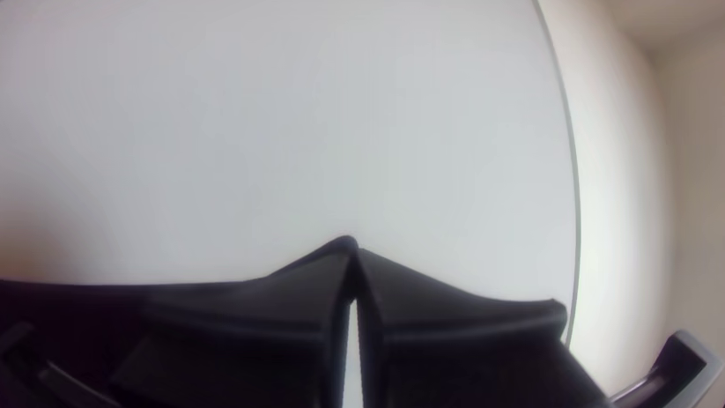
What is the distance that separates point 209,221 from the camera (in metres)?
0.382

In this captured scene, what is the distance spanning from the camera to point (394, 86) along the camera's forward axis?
45.9cm

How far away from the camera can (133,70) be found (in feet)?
1.118

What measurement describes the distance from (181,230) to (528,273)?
0.626 meters

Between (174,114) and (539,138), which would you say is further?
(539,138)

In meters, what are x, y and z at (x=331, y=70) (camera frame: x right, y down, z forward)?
(-0.047, -0.205, 0.432)

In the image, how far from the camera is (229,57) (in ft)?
1.278

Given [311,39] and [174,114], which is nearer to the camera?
[174,114]

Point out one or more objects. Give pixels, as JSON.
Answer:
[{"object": "t-shirt", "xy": [65, 315]}]

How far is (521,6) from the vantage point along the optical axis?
527 mm

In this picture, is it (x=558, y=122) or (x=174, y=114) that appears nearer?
(x=174, y=114)

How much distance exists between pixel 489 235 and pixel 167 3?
0.710 metres

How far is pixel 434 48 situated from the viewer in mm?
475

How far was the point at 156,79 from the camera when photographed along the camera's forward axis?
1.164 ft

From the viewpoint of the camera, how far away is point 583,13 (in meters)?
0.600

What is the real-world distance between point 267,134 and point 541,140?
20.74 inches

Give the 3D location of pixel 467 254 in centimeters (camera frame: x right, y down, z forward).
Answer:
(18.2, 8.9, 50.1)

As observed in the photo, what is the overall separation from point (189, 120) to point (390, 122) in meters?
0.307
